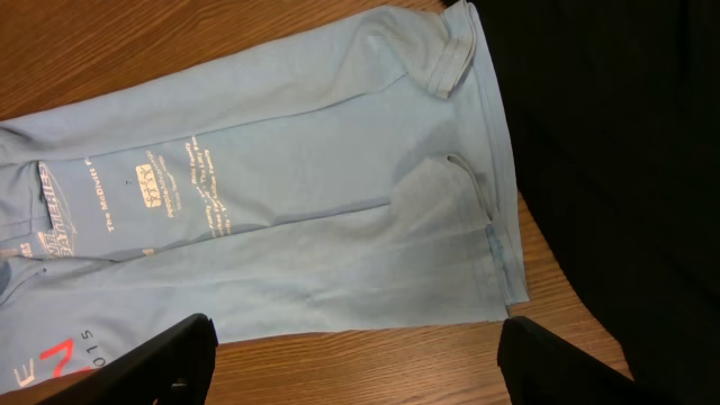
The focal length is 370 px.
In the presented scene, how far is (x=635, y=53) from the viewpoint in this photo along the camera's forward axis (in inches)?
8.78

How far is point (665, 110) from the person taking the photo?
226mm

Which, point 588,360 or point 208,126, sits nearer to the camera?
point 588,360

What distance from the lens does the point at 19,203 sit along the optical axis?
388 mm

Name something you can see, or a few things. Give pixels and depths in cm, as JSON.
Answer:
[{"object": "shirt", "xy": [281, 225], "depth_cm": 32.0}]

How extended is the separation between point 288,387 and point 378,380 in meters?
0.088

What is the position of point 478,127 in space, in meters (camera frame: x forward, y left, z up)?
(0.267, -0.089, 0.054)

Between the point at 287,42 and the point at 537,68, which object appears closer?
the point at 537,68

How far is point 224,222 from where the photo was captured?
1.092 feet

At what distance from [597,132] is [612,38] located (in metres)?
0.057

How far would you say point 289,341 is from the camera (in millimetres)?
335

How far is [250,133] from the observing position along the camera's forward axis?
314 mm

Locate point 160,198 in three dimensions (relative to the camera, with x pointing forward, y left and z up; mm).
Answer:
(345, 187, 2)

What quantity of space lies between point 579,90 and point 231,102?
26.6 cm

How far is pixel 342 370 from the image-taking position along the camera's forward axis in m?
0.326

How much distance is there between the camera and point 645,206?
24.2 centimetres

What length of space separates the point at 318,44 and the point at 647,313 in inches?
12.29

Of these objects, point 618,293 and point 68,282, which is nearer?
point 618,293
